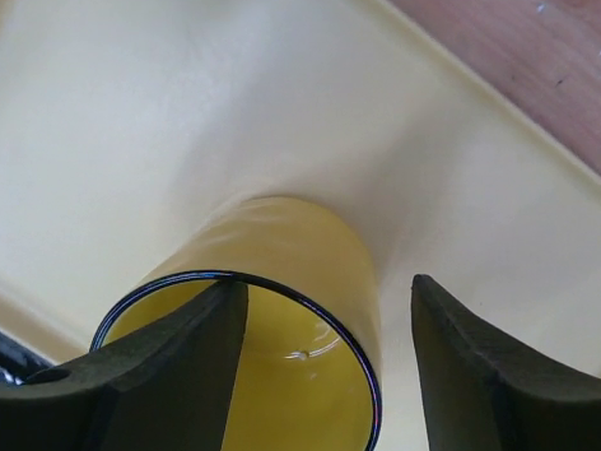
Query: Suppose the gripper slides to the right. Is it moving away from the rectangular yellow plastic tray at (153, 73)?
A) Yes
B) No
Result: A) Yes
Query: If the robot picked up the cup at (303, 426) and carried it over to the rectangular yellow plastic tray at (153, 73), would it move up or down in the image?
A) down
B) up
Result: B) up
Query: Which is it in the photo: is the cup at (303, 426) to the left or to the right of the rectangular yellow plastic tray at (153, 73)?
A) right
B) left
Result: A) right
